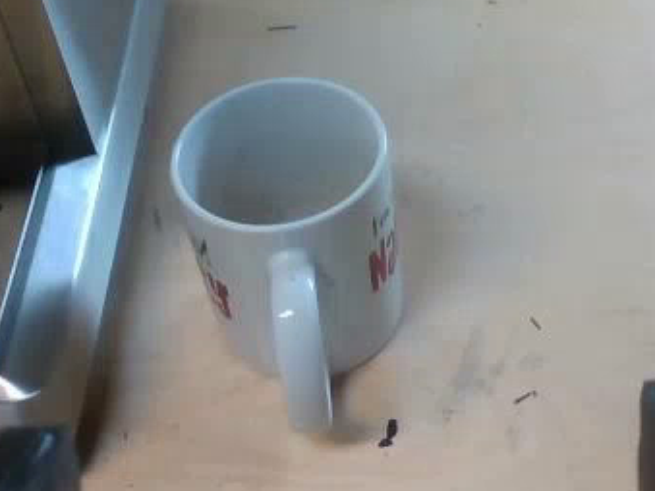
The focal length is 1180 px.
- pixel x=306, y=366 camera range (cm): 40.8
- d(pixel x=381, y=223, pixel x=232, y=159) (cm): 7.0
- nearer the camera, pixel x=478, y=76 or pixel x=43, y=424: pixel x=43, y=424
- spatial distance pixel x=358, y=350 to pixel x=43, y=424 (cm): 12.5
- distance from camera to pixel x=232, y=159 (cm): 47.0
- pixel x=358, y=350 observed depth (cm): 47.6
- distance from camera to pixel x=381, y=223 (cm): 44.0
